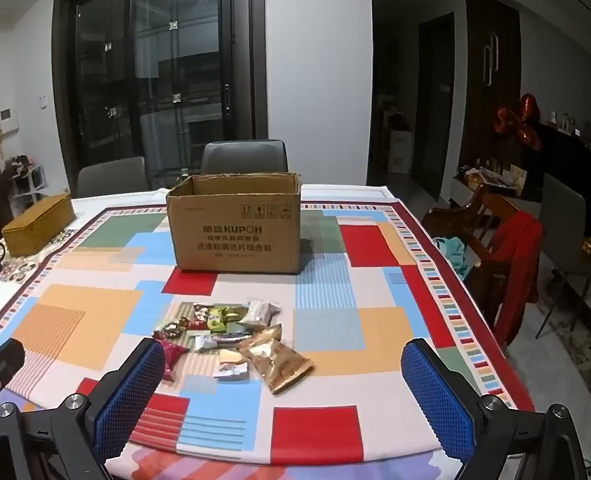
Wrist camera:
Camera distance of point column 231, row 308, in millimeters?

429 mm

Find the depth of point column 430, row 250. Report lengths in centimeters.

59.6 cm

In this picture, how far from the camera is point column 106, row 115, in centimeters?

159.3 cm

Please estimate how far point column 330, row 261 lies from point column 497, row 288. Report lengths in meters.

0.492 m

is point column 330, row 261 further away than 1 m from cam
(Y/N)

N

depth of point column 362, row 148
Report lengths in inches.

63.5 in

